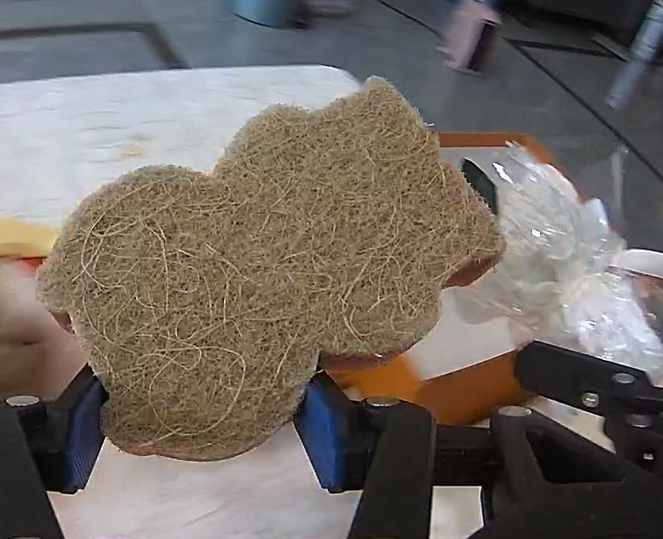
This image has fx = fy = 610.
- depth gap the spot at (126, 2) vs the spot at (195, 212): 1.480 meters
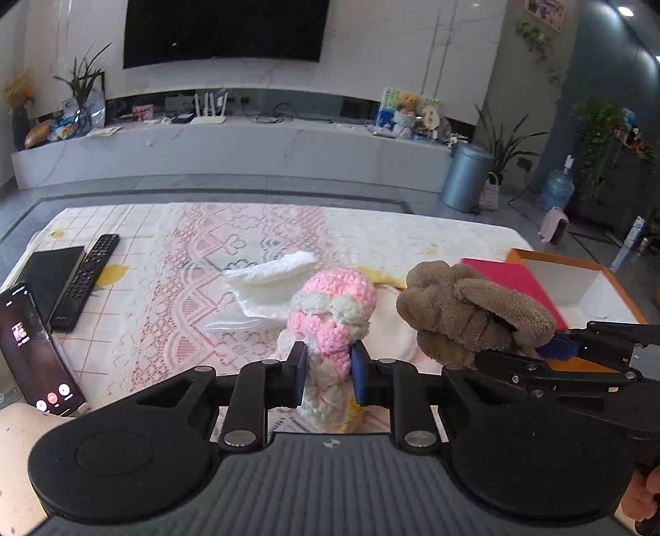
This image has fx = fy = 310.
- depth gap the spot at (283, 191) vs the spot at (239, 293): 1.205 meters
